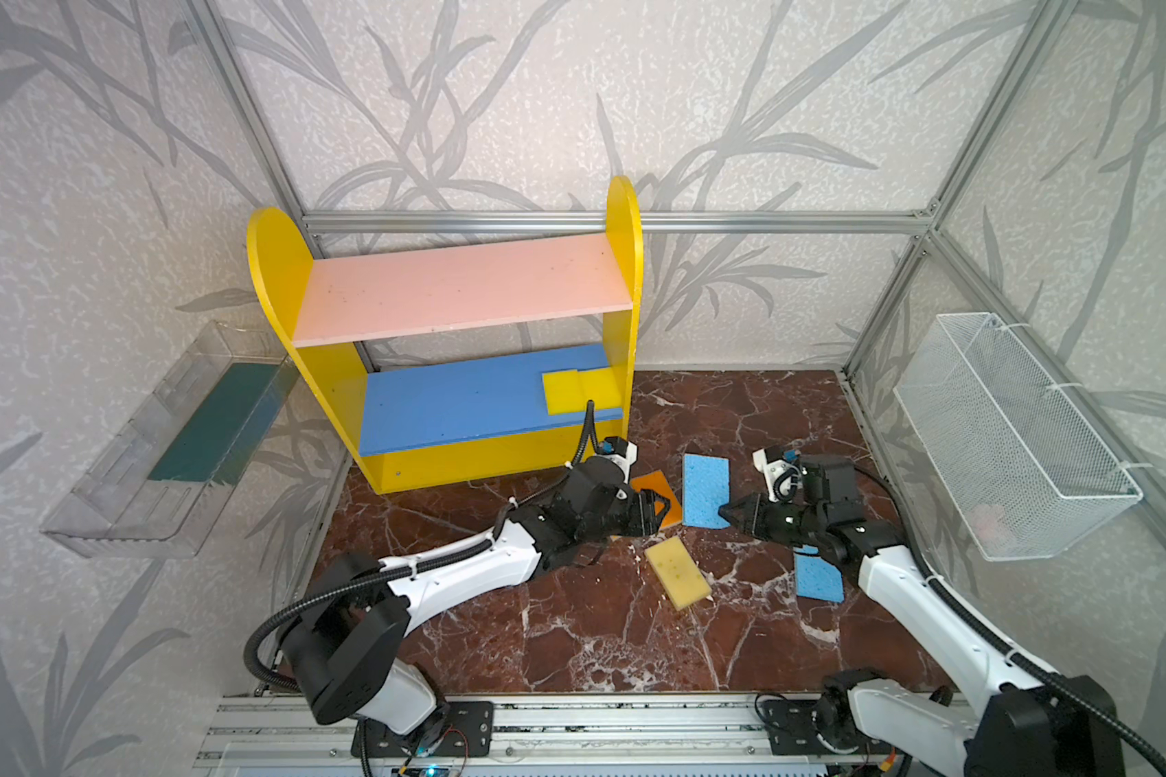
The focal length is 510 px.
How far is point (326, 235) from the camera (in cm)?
99.3
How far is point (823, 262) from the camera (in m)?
1.07
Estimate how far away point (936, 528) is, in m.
1.00
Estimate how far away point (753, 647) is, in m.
0.83
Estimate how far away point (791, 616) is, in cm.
86.4
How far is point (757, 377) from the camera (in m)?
1.24
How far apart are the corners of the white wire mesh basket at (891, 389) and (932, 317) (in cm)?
16.4
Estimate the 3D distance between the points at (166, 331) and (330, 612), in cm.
48.6
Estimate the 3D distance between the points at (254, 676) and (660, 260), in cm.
93.7
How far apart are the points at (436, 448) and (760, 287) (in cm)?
76.4
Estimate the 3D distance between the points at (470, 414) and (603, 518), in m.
0.39
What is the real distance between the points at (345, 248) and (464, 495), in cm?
55.6
